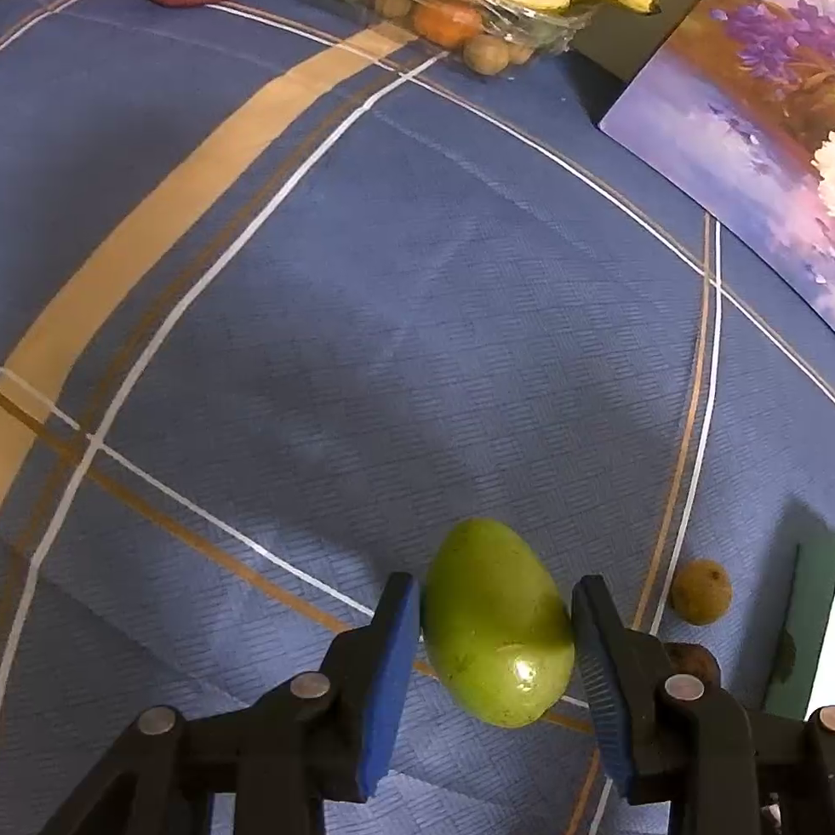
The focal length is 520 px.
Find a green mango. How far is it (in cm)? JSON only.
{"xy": [497, 624], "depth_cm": 10.8}
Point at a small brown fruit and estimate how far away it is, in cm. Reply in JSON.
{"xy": [700, 589], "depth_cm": 17.8}
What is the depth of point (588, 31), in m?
0.281
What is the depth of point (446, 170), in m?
0.201
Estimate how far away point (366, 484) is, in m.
0.153
